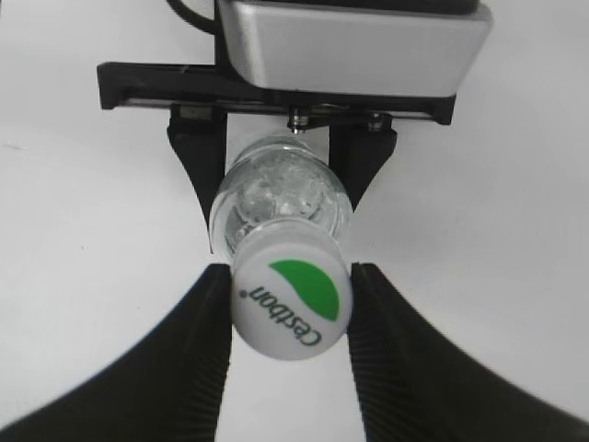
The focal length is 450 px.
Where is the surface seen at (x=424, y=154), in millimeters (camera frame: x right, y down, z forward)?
(82, -32, 291)

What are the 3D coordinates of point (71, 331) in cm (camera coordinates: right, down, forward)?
(-14.4, 8.1, 29.1)

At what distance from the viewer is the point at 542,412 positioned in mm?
61

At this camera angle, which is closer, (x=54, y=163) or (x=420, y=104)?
(x=420, y=104)

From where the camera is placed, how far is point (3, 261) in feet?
0.915

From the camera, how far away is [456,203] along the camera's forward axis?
11.75 inches

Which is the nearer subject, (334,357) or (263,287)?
(263,287)

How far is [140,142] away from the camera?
0.895ft

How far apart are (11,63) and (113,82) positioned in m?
0.111

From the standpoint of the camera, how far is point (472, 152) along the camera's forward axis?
11.53 inches

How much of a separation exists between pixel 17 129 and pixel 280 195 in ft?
0.630

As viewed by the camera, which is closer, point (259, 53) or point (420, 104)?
point (259, 53)

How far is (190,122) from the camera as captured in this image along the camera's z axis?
20.1 cm

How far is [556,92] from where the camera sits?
290 mm

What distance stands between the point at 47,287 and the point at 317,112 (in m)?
0.208

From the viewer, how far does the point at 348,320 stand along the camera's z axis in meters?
0.112

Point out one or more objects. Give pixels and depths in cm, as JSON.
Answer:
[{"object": "white cap", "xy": [290, 298], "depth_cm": 10.8}]

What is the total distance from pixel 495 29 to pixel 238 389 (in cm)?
28.5
